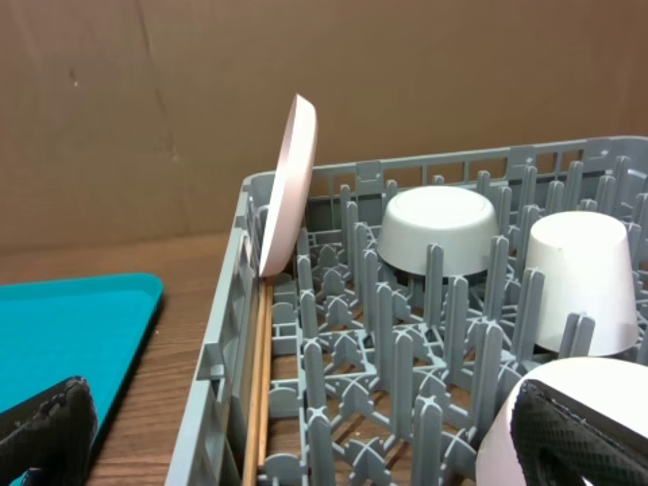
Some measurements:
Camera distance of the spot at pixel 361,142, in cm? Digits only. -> 59.2
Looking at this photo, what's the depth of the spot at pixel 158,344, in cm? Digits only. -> 40.4
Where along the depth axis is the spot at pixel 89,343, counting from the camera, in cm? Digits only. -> 40.9
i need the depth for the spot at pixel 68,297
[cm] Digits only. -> 48.7
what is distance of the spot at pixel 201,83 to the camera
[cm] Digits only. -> 53.8
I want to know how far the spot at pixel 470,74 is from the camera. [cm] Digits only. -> 56.3
